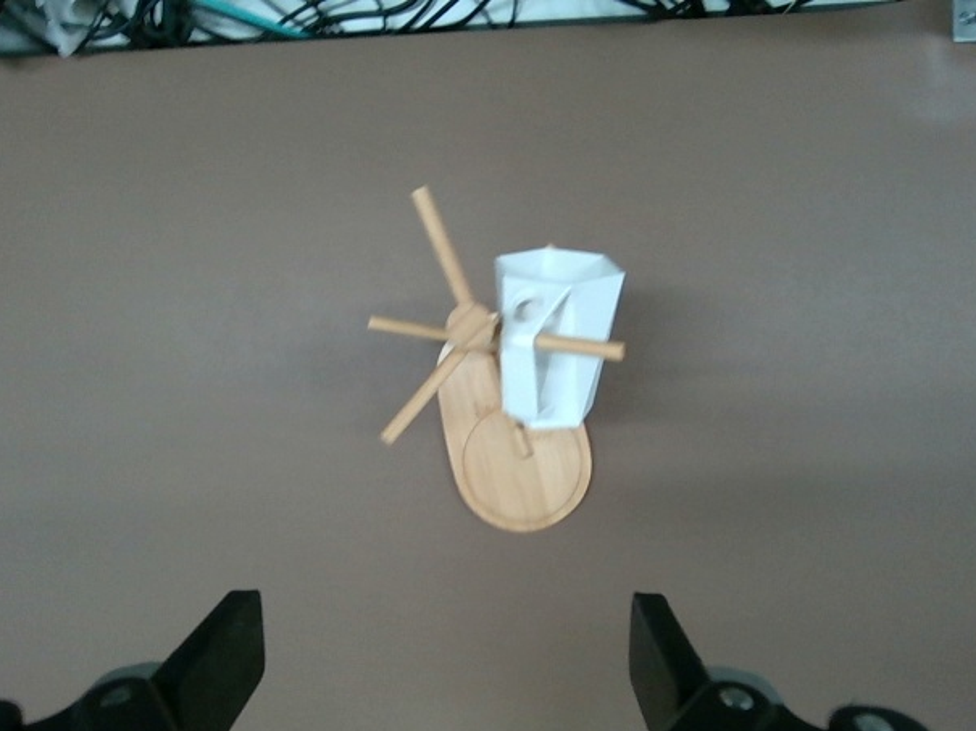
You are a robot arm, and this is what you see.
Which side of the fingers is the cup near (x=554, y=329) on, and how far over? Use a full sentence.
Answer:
The arm's lateral step to align the jaws with the cup near (x=554, y=329) is 5.1 centimetres right.
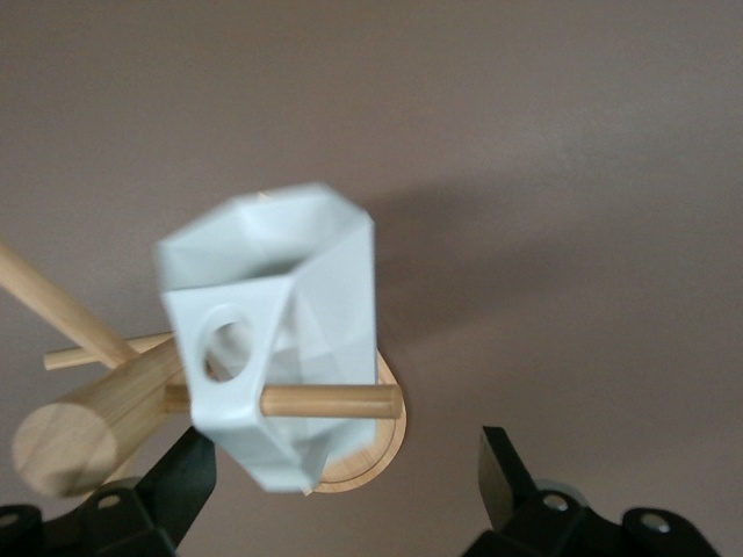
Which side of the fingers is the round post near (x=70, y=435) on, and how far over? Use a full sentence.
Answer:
The arm's lateral step to align the jaws with the round post near (x=70, y=435) is 7.0 centimetres left.
